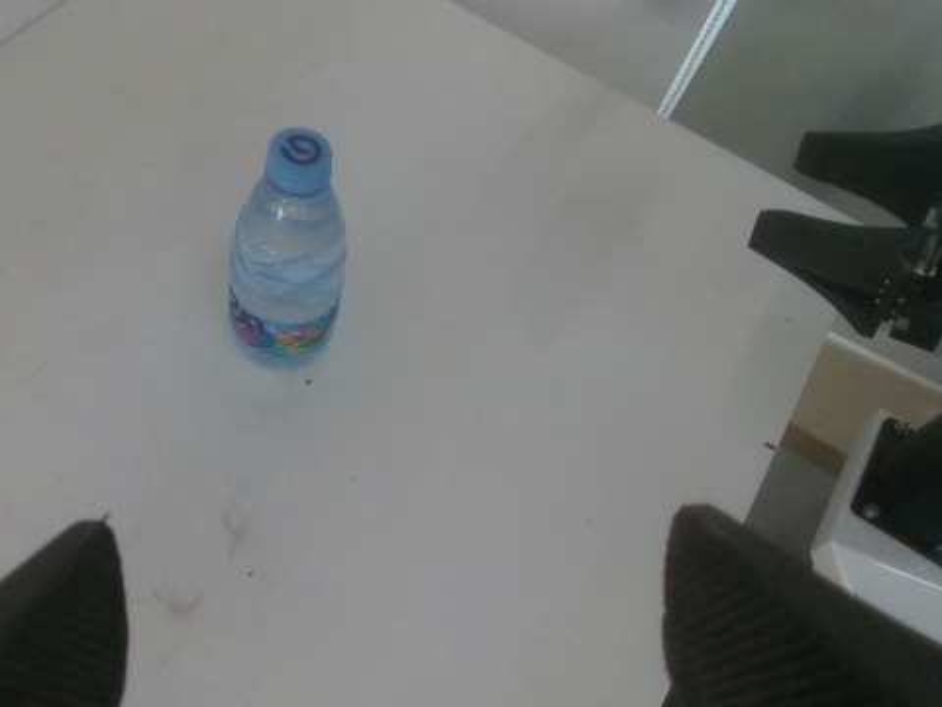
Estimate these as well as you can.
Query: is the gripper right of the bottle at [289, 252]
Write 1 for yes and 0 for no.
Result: 1
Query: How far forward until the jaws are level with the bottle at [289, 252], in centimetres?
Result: 35.0 cm
